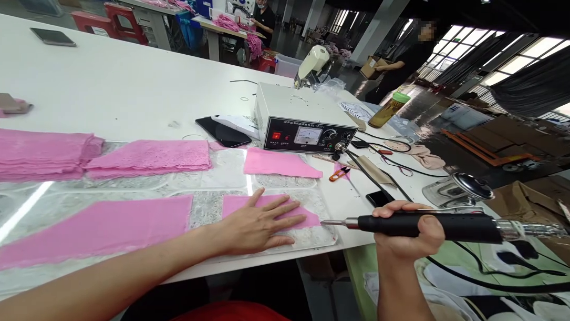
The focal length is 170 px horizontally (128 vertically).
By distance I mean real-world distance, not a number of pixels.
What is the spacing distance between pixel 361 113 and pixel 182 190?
3.302 ft

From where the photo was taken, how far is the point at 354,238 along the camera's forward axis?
0.313 metres

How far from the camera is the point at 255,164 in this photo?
1.228ft

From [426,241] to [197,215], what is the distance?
31.7 centimetres

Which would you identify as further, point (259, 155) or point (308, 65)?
point (308, 65)

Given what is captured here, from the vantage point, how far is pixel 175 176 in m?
0.316

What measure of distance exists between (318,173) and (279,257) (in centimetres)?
24.3

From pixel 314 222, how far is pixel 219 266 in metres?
0.175

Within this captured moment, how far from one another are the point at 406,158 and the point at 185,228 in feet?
2.496

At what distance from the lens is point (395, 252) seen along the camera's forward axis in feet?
0.663

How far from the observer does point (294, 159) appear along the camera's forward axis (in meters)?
0.438

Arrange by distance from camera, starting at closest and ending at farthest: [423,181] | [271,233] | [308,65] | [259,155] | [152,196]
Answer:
1. [271,233]
2. [152,196]
3. [259,155]
4. [423,181]
5. [308,65]

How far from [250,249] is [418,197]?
51.0 centimetres

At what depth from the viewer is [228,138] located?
0.490 meters

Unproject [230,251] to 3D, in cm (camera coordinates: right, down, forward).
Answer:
(-7.1, 15.9, 21.2)

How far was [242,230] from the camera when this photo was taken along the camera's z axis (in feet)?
0.738

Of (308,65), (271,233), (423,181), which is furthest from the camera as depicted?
(308,65)

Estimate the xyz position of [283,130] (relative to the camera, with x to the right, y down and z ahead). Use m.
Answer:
(-0.002, -0.094, 0.407)

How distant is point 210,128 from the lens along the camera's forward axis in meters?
0.490

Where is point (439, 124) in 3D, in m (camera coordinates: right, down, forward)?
(5.967, -1.857, 6.199)

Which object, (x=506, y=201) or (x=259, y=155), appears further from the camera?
(x=506, y=201)

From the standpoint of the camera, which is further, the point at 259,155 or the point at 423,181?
the point at 423,181

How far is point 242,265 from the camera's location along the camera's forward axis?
0.787 ft
